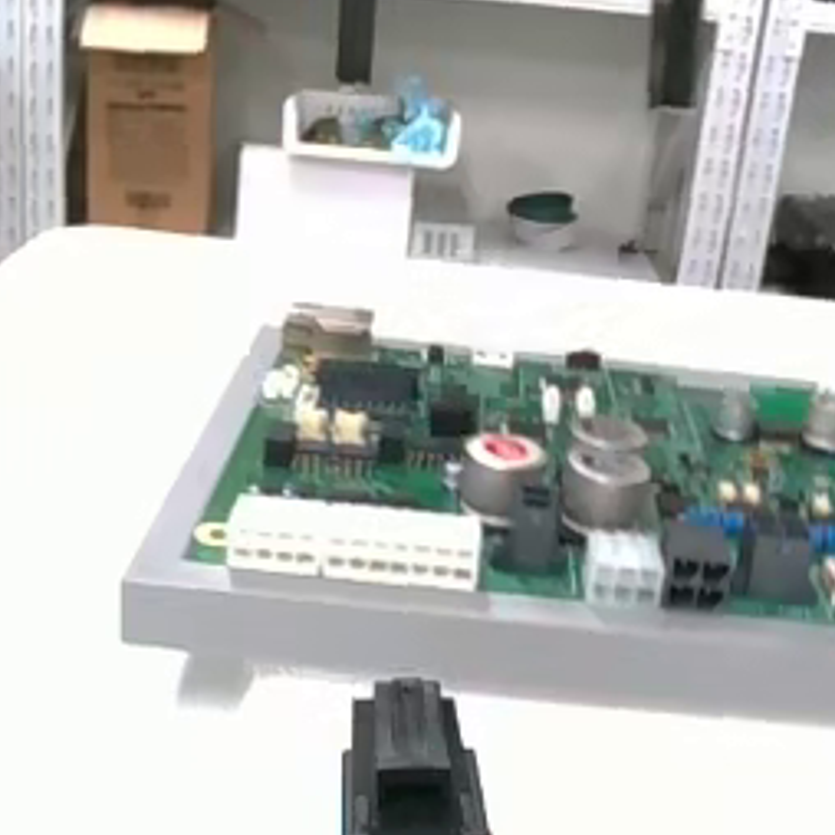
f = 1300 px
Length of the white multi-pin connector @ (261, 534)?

5.5 centimeters

